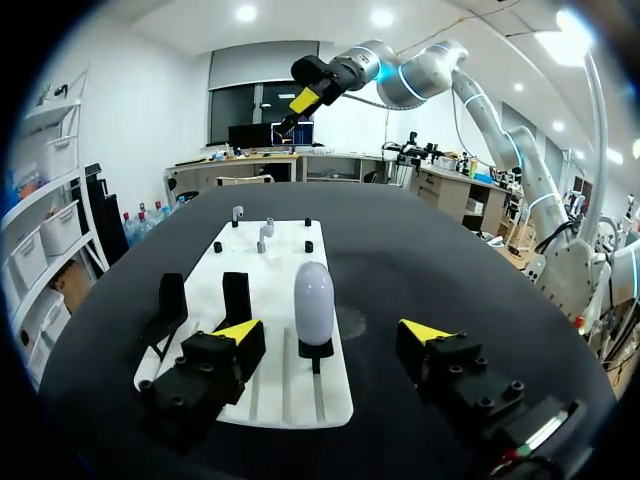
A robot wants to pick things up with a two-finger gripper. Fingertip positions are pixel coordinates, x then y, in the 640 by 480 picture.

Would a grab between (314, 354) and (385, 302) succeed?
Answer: No

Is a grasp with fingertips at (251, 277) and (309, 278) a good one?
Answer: No

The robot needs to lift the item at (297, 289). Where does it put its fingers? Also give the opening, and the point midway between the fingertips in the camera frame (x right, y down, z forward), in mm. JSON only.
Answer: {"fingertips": [[277, 319], [350, 319]], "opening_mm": 45, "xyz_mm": [-10, 47, 123]}

